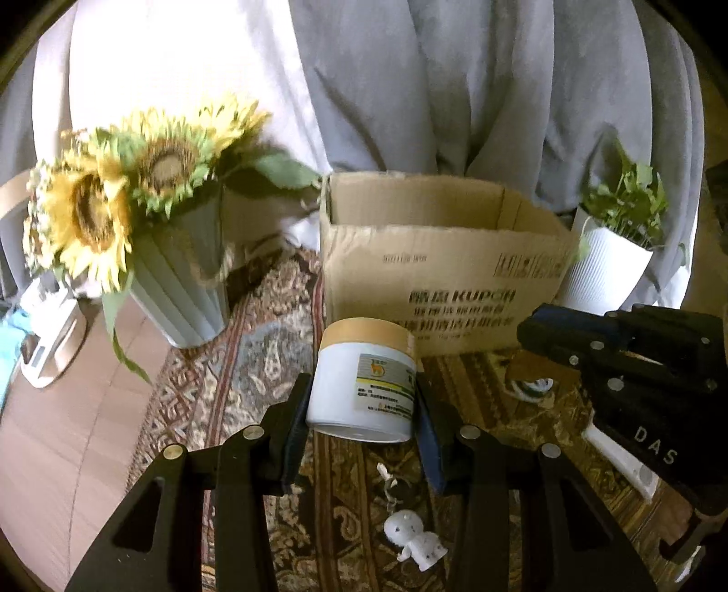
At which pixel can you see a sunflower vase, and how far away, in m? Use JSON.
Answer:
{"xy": [182, 283], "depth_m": 0.228}

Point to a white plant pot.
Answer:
[605, 278]

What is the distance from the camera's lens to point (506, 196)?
0.304 m

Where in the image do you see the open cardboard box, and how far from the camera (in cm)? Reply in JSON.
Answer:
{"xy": [437, 255], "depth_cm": 19.8}

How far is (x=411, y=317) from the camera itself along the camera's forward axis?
0.790 ft

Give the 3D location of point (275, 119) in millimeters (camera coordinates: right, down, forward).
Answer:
(-103, -226, 268)

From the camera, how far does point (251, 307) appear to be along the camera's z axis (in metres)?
0.342

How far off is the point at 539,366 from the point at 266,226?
386 millimetres

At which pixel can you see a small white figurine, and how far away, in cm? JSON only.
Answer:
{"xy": [414, 542], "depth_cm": 13.8}

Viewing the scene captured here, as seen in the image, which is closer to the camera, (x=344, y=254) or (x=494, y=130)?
(x=344, y=254)

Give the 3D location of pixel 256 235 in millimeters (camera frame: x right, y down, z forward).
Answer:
(-157, -111, 391)

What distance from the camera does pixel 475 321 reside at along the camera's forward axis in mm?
252

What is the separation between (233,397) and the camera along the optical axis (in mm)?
245

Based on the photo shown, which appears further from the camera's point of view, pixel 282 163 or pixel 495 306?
pixel 282 163

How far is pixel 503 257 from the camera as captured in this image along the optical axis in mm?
202

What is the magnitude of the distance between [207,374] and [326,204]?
0.210 meters

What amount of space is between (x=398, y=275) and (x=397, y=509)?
0.594ft

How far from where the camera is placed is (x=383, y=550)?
14.8 centimetres

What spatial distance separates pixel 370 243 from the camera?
0.188m

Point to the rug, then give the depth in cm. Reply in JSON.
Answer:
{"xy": [255, 378], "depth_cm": 26.3}

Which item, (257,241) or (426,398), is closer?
(426,398)

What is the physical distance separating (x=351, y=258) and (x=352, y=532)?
20.4 cm

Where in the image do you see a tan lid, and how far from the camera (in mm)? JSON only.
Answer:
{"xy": [368, 332], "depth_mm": 100}
